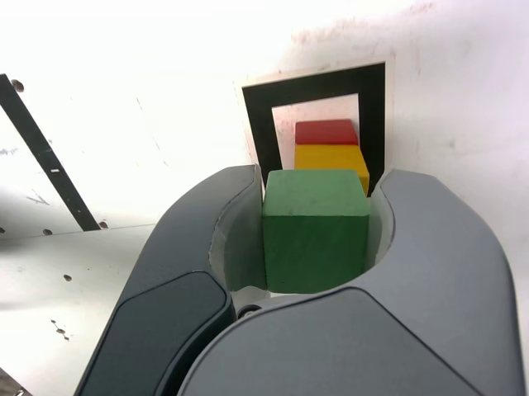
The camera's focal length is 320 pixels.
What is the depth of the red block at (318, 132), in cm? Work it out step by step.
Real size ≈ 4.0 cm
Endpoints: (295, 132), (355, 132)
Apparent size = 355 - 295 = 60 px
Depth = focal length · real size / apparent size = 320 · 4.0 / 60 = 21.3 cm
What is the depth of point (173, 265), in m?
0.079
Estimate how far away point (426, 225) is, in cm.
7.6
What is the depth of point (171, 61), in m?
0.221
